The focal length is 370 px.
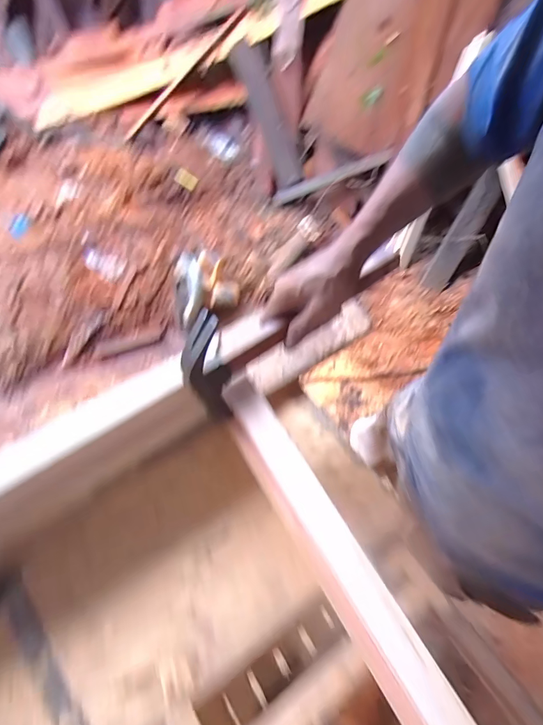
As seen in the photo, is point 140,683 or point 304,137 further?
point 304,137

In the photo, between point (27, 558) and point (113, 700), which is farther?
point (27, 558)

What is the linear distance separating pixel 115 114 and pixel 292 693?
7.305 ft

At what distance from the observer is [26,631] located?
405mm

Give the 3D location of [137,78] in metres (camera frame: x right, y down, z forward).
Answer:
(-0.599, -1.279, 1.840)

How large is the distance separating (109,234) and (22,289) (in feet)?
1.313

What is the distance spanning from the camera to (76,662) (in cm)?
38.7

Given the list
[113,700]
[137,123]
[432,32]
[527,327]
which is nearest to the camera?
[527,327]

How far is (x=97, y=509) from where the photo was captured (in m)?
0.448

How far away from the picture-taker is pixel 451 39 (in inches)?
55.88

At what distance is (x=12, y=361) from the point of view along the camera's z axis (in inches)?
59.41

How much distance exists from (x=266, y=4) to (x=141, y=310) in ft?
4.387

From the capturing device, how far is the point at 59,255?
1590 mm

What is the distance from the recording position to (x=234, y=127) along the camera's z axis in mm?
1769

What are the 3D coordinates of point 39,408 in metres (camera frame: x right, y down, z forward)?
(-0.879, 0.184, 1.447)

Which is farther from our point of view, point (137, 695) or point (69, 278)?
point (69, 278)

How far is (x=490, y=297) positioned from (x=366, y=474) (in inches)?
12.53

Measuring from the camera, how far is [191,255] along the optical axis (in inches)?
61.44

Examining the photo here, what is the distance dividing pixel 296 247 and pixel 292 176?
1.382 ft

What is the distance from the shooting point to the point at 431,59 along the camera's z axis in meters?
1.344

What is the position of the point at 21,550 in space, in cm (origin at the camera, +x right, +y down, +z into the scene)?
(-29.2, 22.3, 43.2)

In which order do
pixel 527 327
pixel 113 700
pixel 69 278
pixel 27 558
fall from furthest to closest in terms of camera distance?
pixel 69 278 > pixel 27 558 > pixel 113 700 > pixel 527 327

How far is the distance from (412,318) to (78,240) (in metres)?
1.413
